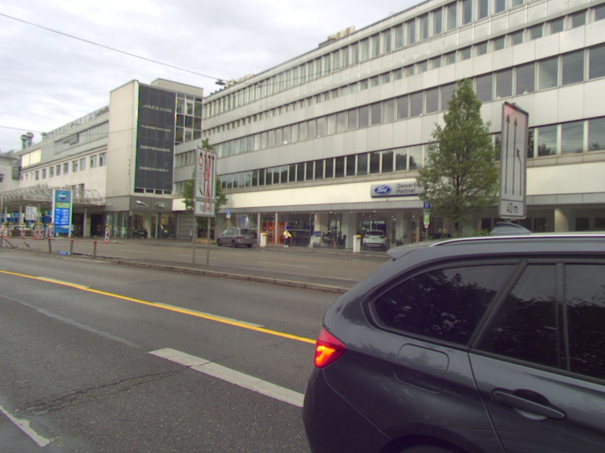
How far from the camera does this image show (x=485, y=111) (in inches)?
1067

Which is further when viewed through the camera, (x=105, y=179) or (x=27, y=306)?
(x=105, y=179)

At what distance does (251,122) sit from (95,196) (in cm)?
2792

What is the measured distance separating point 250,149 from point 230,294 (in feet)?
142

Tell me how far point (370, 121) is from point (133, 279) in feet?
83.6

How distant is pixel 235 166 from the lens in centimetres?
4979

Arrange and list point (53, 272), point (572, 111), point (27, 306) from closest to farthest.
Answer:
point (27, 306) < point (53, 272) < point (572, 111)

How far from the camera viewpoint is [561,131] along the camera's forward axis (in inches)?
946

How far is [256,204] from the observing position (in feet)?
152

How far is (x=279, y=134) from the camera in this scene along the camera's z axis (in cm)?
4649

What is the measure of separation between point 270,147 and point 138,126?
20.5 metres

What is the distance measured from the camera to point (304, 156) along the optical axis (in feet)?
133

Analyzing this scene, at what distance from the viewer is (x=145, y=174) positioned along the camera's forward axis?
198 ft

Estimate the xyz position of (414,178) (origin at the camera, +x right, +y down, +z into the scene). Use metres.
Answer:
(7.38, -3.08, 31.02)

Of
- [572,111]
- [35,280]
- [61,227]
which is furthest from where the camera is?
[61,227]

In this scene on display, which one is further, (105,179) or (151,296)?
(105,179)

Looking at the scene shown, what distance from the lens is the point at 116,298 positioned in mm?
9574

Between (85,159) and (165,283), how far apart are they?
67687 mm

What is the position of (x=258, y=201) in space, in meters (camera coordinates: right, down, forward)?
(-4.15, -2.34, 46.02)

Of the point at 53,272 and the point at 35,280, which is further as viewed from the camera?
the point at 53,272

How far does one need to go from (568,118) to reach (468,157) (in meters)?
5.09

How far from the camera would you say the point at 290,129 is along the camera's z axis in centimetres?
4287

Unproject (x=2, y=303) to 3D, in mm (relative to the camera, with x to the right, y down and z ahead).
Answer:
(-5368, 1339, 8842)
